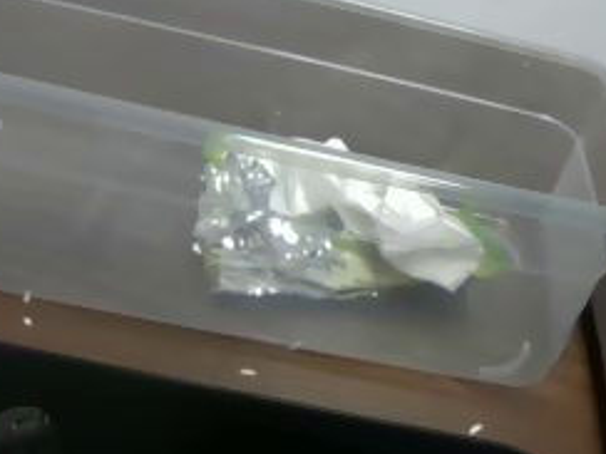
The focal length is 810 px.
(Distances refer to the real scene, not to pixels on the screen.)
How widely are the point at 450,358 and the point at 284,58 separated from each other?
6.28 inches

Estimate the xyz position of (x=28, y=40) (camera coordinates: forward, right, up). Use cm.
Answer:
(39.5, -12.5, 8.7)

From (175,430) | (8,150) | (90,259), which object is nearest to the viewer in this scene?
(175,430)

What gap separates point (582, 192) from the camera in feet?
1.09

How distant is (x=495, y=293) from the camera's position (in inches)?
11.74

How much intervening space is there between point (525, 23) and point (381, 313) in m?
0.36

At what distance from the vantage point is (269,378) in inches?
12.46

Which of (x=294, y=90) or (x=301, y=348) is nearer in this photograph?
(x=301, y=348)

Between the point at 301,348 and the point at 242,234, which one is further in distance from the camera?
the point at 301,348

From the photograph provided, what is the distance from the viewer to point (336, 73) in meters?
0.38

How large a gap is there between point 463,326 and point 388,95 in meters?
0.12

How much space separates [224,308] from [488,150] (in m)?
0.15

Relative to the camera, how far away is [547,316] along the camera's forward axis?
30.3 cm

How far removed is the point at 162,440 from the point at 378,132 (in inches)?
7.35

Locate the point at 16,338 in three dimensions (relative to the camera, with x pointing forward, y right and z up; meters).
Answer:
(0.315, -0.100, -0.039)

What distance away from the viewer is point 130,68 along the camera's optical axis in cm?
39.4

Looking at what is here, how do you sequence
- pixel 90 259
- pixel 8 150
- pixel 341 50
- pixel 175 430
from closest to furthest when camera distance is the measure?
pixel 175 430, pixel 8 150, pixel 90 259, pixel 341 50

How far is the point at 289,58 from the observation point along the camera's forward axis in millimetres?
381

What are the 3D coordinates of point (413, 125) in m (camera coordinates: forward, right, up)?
(0.386, 0.054, 0.049)

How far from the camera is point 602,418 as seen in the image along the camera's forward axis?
31.9cm

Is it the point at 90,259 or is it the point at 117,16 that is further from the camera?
the point at 117,16

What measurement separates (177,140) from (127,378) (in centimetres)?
7.4

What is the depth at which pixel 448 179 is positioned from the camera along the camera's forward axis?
0.26 meters
